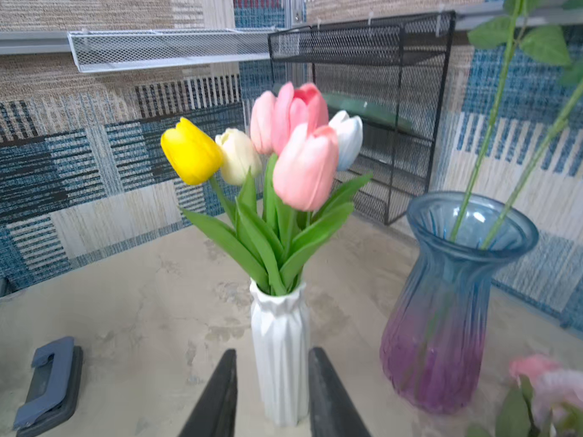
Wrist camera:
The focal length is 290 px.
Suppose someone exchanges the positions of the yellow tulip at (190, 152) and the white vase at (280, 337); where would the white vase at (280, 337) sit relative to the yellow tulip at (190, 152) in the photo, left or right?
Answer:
left
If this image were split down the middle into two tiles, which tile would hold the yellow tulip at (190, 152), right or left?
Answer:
left
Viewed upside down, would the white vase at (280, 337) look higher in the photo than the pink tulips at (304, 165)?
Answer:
yes
